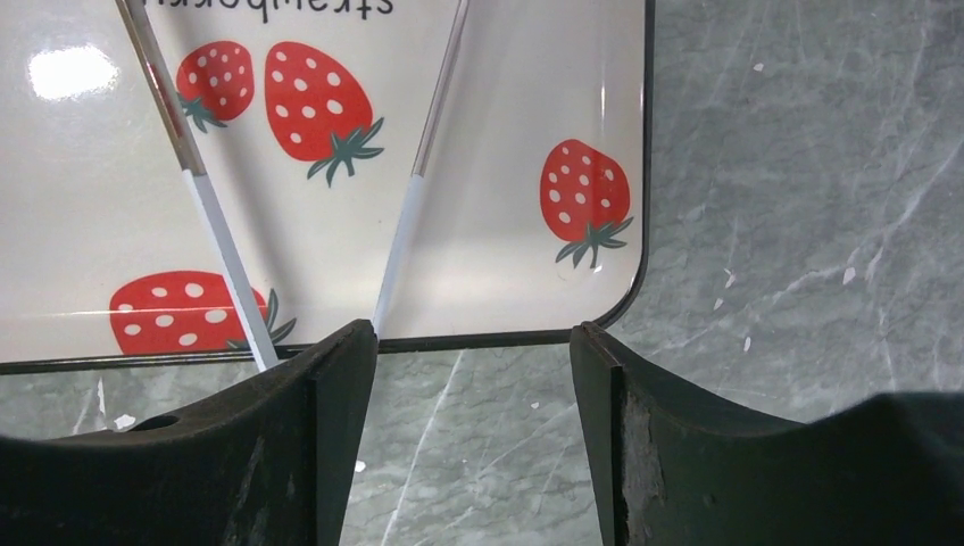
the strawberry tray @ <500, 114> sideways distance from gripper	right: 1cm
